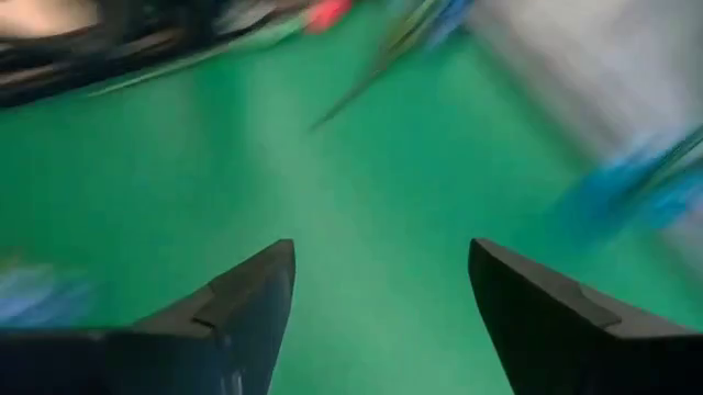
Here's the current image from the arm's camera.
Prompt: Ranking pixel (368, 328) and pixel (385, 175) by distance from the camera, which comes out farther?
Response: Pixel (385, 175).

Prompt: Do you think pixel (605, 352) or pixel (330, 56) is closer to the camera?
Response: pixel (605, 352)

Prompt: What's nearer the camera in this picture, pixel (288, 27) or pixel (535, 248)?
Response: Going with pixel (535, 248).

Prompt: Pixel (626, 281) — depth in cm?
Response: The depth is 37.0 centimetres.

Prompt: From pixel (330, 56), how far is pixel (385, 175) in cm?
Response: Estimated: 19.5 centimetres.

